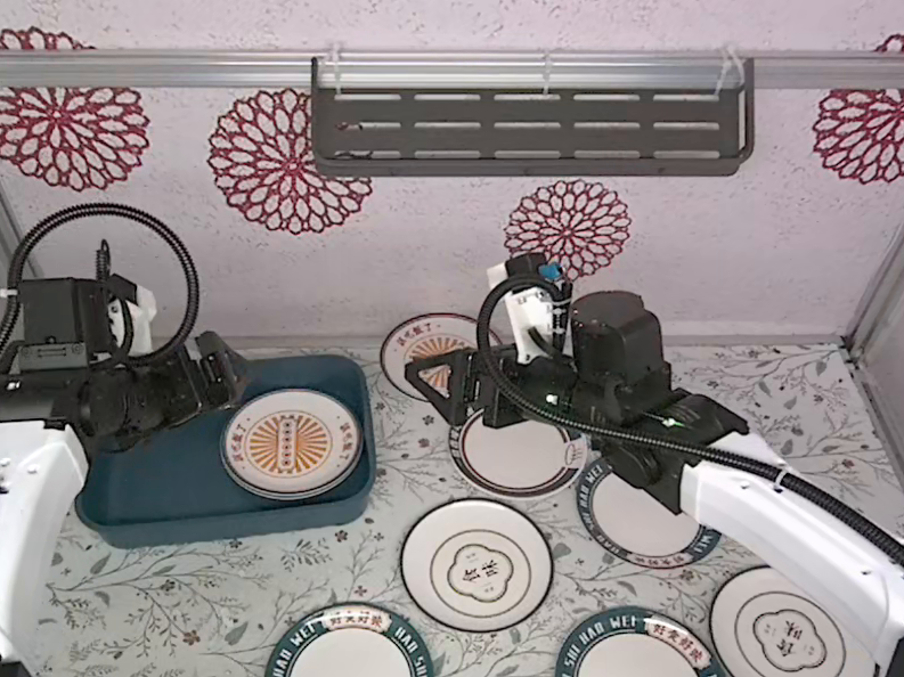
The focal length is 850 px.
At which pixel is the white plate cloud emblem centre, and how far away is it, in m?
(472, 565), 1.004 m
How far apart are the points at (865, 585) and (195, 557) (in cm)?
74.9
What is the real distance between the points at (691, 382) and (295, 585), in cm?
62.3
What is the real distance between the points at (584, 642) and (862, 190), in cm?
69.4
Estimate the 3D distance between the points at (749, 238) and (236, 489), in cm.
76.9
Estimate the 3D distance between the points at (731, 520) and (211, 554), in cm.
64.6
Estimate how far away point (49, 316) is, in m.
0.634
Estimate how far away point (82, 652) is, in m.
0.939
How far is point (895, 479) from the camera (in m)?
1.094
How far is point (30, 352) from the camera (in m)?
0.635
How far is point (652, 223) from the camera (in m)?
1.150
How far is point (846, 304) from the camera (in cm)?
125.5
